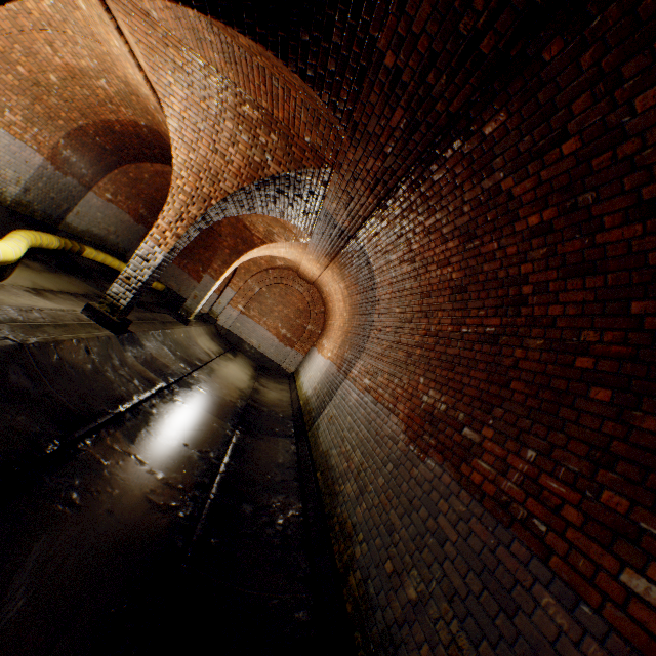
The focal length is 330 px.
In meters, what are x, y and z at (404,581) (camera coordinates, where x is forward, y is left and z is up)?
(2.68, -0.62, -2.07)

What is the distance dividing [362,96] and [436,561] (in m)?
4.12

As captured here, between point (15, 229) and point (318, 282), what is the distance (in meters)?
9.85

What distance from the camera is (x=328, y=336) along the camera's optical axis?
44.1 feet

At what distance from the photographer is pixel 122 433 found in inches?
177

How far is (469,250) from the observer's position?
142 inches

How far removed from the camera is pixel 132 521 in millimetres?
3330

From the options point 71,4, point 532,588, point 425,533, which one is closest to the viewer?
point 532,588

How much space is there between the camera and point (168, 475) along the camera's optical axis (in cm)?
434

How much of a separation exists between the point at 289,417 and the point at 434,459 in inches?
251

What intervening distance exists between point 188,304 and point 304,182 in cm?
717

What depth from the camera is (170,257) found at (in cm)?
659

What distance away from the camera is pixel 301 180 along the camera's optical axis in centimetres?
573

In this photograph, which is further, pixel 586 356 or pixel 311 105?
pixel 311 105

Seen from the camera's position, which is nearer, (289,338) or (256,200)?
(256,200)

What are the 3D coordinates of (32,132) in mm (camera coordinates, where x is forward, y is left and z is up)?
(7953, 7170, 4735)

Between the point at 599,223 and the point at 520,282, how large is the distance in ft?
2.69

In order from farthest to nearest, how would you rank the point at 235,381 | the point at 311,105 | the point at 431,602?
the point at 235,381 > the point at 311,105 > the point at 431,602

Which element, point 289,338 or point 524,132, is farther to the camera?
point 289,338

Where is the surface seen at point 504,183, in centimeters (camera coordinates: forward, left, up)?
(283, -153, 124)

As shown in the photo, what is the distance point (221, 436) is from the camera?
643cm

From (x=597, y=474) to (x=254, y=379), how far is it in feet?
38.9

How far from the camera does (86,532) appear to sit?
2910 millimetres
